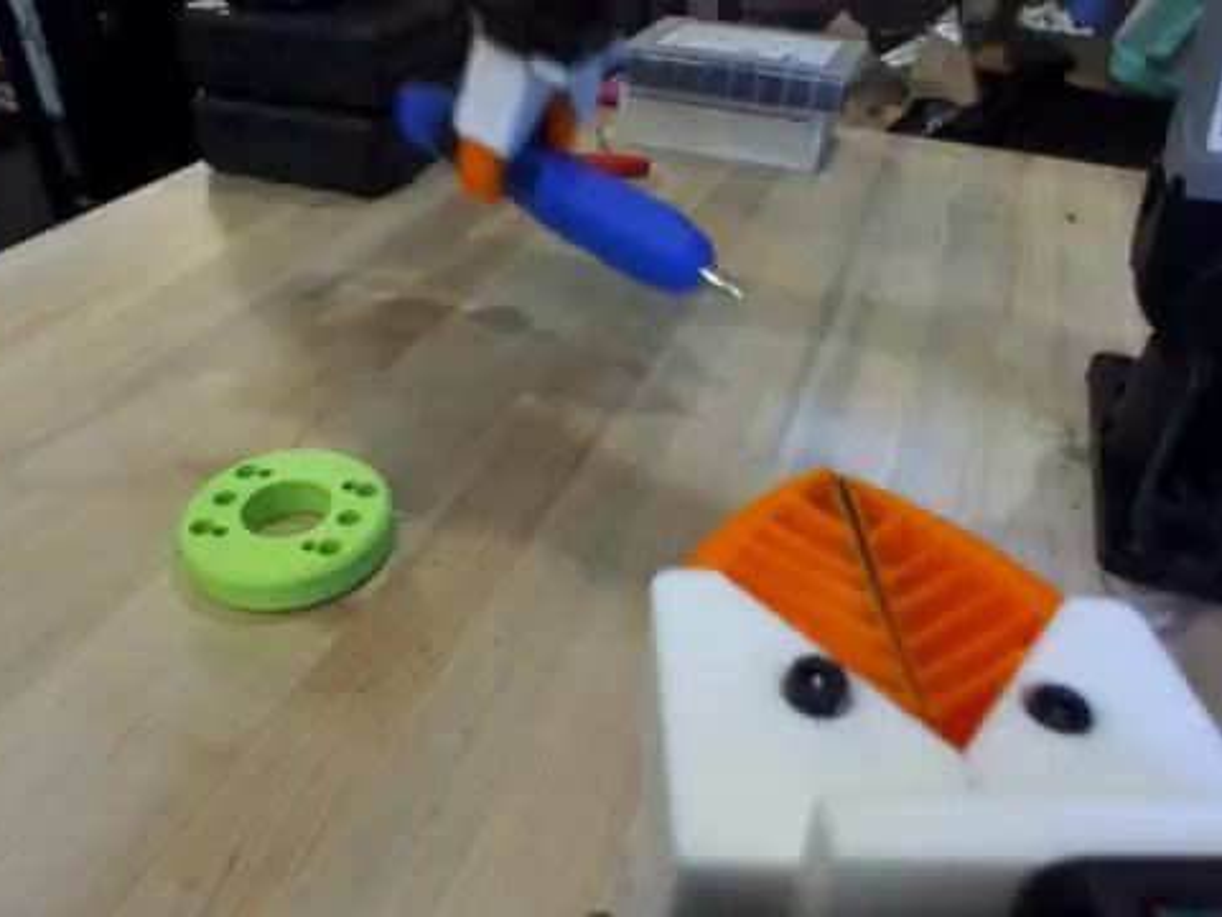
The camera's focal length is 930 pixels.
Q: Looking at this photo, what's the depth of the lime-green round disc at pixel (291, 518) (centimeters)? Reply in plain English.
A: The depth of the lime-green round disc at pixel (291, 518) is 42.2 cm.
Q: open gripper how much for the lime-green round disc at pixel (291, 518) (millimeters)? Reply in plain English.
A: The real width of the lime-green round disc at pixel (291, 518) is roughly 84 mm.
